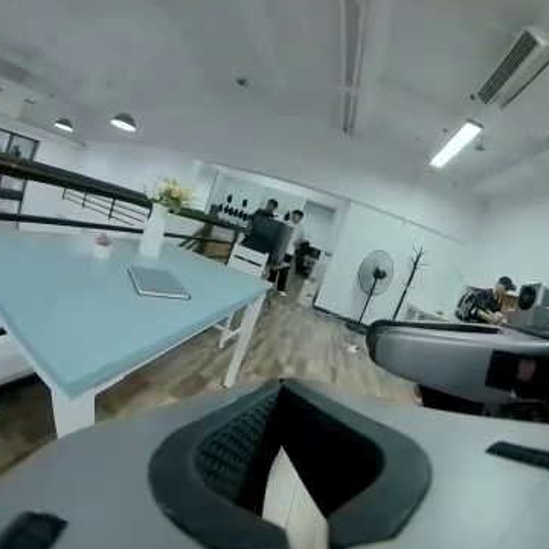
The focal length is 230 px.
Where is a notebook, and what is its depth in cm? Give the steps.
Pixel: (159, 282)
Edge pixels: (130, 278), (182, 285)
Apparent size = √((182 − 130)² + (285 − 278)²) = 52 px
Actual size ≈ 15.9 cm
Depth = focal length × actual size ÷ apparent size = 230 × 15.9 ÷ 52 = 70.3 cm
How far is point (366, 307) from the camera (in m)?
3.866
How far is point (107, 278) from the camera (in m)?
0.565
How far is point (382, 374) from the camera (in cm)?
233.0
